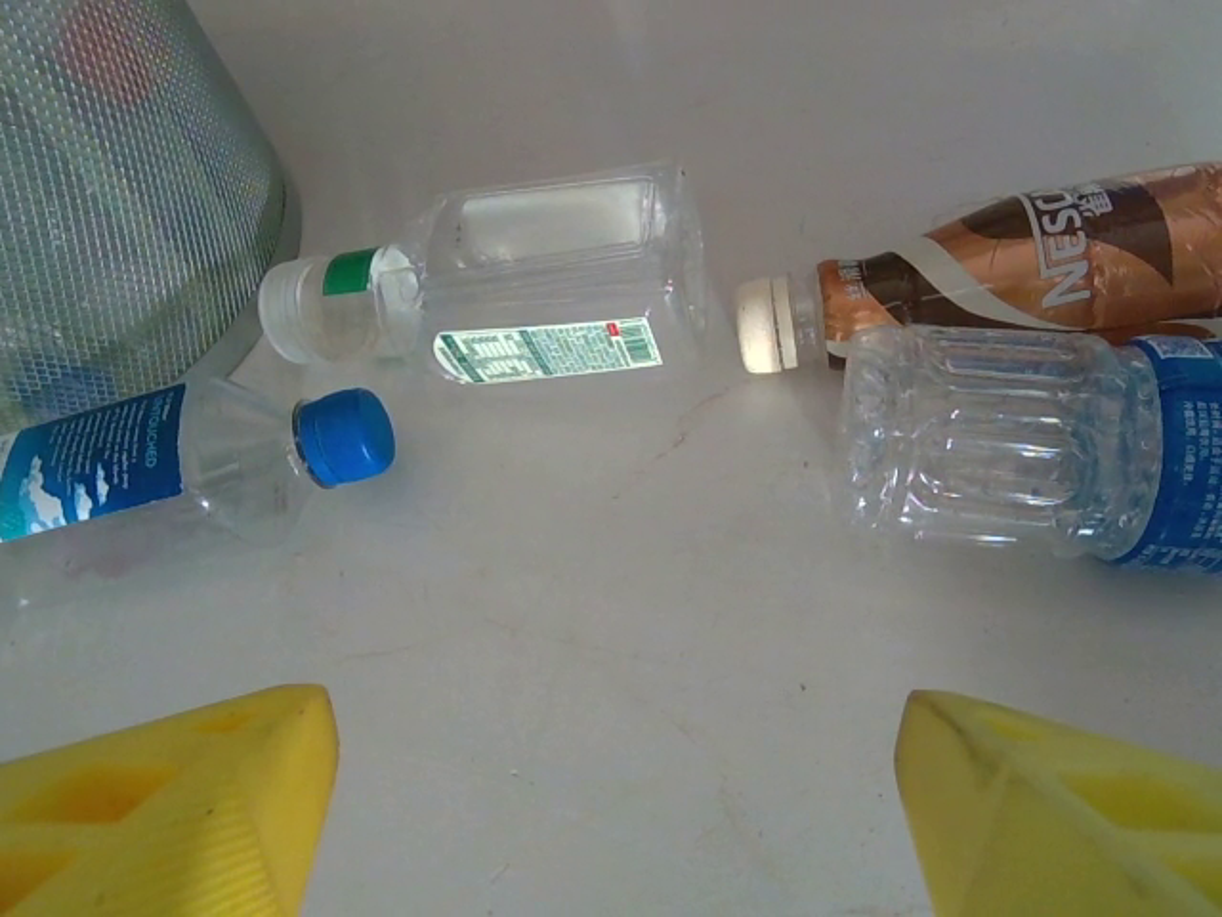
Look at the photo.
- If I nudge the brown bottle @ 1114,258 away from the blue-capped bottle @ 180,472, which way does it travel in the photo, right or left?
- Right
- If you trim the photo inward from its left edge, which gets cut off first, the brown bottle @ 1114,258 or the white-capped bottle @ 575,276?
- The white-capped bottle
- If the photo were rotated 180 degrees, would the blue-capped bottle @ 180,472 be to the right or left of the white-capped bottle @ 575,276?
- Right
